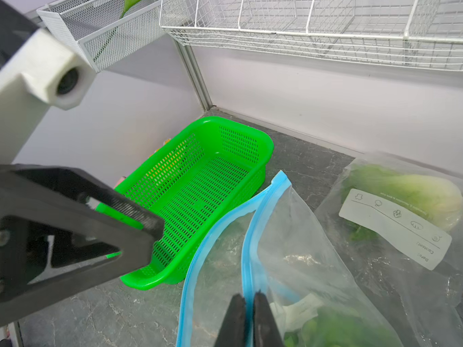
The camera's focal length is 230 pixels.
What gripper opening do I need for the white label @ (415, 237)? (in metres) Around 0.05 m, I'd say.
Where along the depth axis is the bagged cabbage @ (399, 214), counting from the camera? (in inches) 13 in from the camera.
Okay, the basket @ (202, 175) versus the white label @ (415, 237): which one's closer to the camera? The white label, I think.
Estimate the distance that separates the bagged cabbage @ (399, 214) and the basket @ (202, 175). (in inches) approx 18 in
